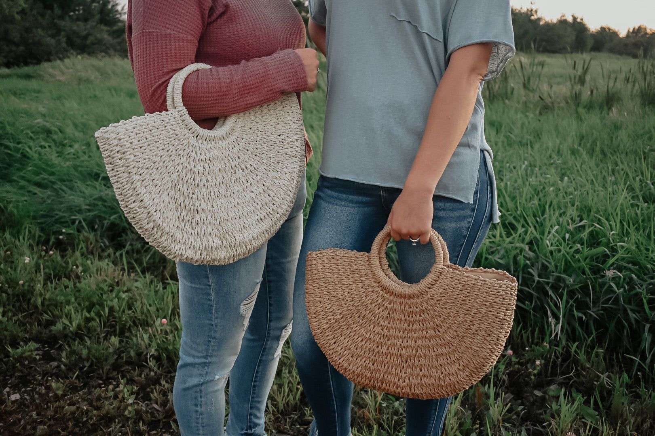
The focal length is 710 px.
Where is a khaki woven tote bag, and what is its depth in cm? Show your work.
Position in the image: (407, 319)
Endpoints: (305, 300), (506, 337)
Size in pixels = sqrt((506 - 305)^2 + (337 - 300)^2) = 204 px
True size: about 38.0 cm
Depth = focal length * true size / size in pixels = 710 * 38.0 / 204 = 132.3 cm
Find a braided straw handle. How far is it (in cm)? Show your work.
Position in the image: (394, 280)
Endpoints: (369, 265), (449, 263)
Size in pixels = sqrt((449 - 369)^2 + (265 - 263)^2) = 80 px
True size: about 15.0 cm
Depth = focal length * true size / size in pixels = 710 * 15.0 / 80 = 133.1 cm
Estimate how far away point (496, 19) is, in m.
1.263
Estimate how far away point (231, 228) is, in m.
1.339
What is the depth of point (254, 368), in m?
1.675
